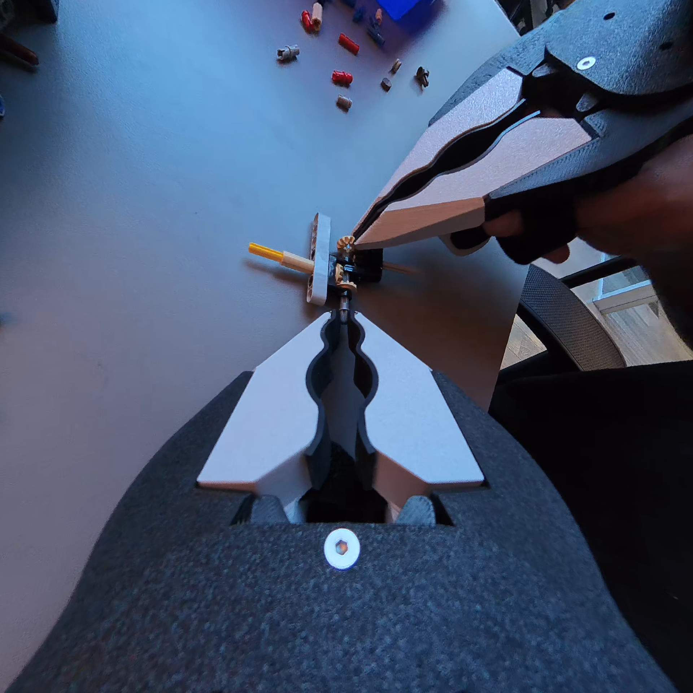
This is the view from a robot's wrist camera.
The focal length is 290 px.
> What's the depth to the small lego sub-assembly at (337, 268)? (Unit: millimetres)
154
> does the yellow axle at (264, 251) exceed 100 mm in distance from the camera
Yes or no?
Yes.
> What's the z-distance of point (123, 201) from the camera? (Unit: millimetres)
123
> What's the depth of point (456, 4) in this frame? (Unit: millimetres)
321
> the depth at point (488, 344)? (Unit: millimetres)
212
